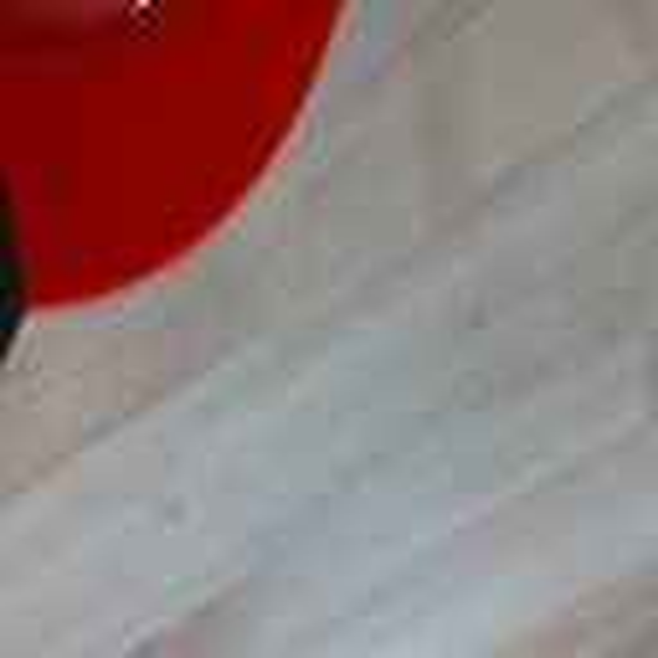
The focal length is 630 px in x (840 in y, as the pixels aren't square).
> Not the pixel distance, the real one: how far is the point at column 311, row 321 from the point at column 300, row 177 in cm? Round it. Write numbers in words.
three centimetres
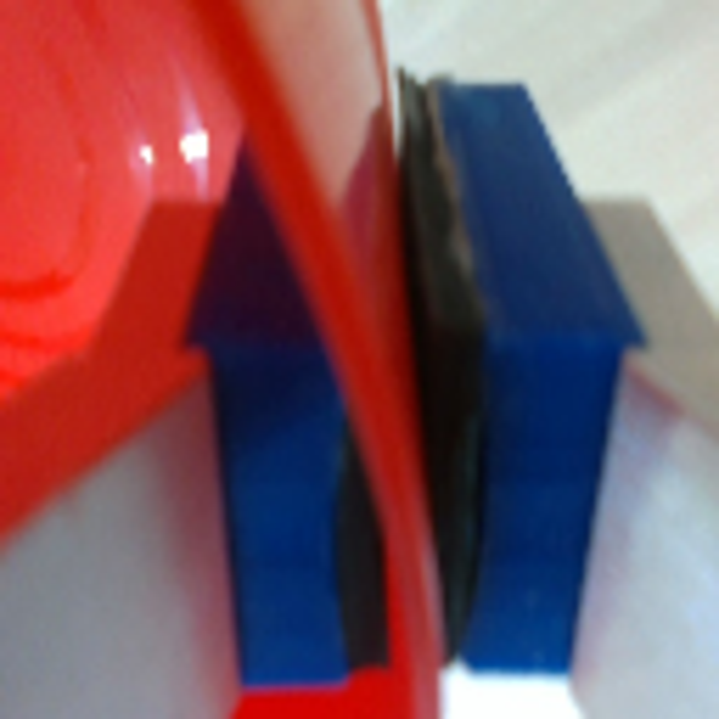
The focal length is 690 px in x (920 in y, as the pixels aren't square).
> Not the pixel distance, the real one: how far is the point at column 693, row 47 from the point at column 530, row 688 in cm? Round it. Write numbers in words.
twenty centimetres
